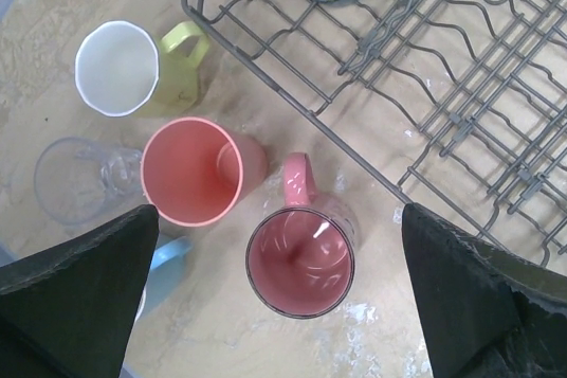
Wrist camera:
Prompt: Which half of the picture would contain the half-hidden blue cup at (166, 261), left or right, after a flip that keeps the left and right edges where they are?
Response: Left

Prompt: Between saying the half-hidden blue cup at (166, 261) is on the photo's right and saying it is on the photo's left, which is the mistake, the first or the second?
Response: The first

